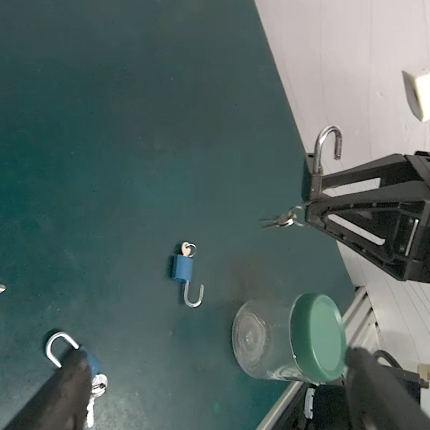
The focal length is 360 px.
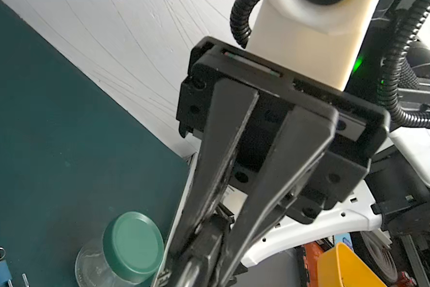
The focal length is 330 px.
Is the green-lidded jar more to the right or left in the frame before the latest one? Right.
